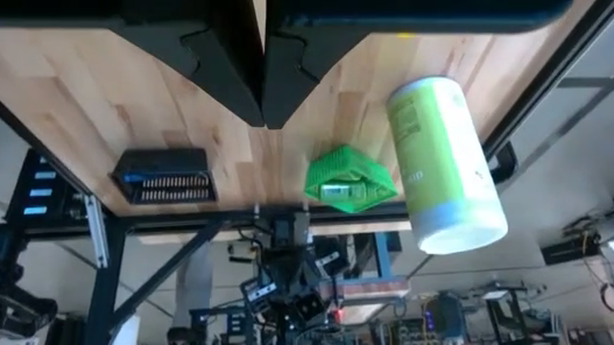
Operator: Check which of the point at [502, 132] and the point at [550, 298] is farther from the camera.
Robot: That's the point at [550, 298].
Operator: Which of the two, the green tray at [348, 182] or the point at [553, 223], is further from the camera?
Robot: The point at [553, 223] is farther.
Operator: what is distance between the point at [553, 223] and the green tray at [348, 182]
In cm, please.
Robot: The distance is about 400.2 cm.
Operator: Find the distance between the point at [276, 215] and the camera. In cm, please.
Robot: Around 85.1 cm.
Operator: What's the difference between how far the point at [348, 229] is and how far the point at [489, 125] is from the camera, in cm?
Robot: Around 37.5 cm, I think.
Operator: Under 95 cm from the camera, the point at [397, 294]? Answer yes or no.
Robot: No
